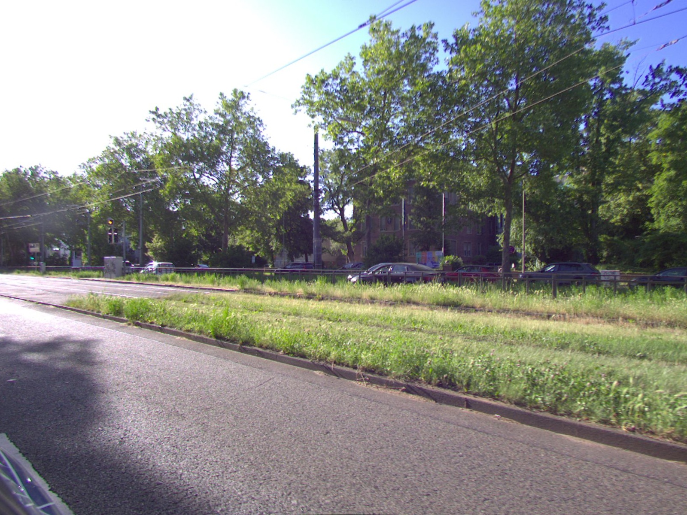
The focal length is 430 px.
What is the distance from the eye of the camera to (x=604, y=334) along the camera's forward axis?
7671 mm

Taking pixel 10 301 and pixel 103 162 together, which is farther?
pixel 103 162

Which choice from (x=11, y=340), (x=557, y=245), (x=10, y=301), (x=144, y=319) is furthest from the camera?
(x=557, y=245)

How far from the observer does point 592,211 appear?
3805 cm

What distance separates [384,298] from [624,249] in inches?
1201

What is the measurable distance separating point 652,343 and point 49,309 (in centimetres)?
1611

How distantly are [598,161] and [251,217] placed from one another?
3165 cm

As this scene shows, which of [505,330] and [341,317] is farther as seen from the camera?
[341,317]

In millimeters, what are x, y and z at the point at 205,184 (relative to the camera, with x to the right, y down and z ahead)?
(-13866, -7167, 43229)

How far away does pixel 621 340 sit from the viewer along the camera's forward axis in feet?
21.9

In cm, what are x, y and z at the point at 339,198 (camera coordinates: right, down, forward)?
(-54, -826, 6107)

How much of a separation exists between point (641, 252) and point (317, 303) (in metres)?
29.5

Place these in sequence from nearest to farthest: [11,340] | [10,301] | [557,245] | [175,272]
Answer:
[11,340] → [10,301] → [175,272] → [557,245]

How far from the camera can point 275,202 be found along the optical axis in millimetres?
40201

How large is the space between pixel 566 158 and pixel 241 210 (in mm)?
28201

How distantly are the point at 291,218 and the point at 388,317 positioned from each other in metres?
46.9

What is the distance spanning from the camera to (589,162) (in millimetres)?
40866

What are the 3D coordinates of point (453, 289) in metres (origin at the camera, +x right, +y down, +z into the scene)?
(3.53, 1.00, 13.70)

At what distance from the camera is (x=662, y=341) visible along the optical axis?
20.3 feet

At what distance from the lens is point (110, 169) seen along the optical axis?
55.1 metres

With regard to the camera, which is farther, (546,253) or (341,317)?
(546,253)

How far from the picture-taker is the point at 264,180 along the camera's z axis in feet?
135

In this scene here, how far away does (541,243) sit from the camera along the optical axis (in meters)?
37.1
